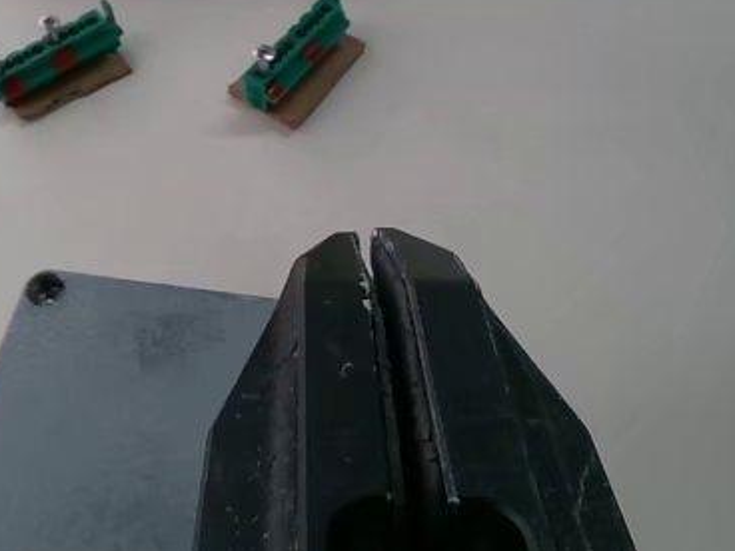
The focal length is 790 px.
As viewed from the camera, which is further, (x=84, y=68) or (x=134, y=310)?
(x=84, y=68)

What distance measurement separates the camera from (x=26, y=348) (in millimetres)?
149

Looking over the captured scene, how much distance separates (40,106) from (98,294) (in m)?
0.126

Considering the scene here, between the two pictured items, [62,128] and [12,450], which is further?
[62,128]

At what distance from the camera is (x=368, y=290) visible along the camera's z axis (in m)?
0.077

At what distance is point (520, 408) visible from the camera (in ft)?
0.225

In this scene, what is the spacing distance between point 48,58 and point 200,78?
5.1 centimetres

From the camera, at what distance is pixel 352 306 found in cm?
7.4

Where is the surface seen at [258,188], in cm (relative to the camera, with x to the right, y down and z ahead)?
(-3.4, -2.7, 23.8)

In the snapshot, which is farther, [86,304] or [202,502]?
[86,304]

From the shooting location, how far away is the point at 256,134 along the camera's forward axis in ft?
0.813

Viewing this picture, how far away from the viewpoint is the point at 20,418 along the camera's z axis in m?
0.142

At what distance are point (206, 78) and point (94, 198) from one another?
0.058 metres

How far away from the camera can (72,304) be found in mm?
153

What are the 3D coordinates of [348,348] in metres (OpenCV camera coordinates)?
(-0.002, 0.006, 0.070)

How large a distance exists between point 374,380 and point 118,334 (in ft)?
0.316

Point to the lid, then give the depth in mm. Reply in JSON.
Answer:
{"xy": [80, 476], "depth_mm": 137}

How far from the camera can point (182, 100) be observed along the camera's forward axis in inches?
10.04
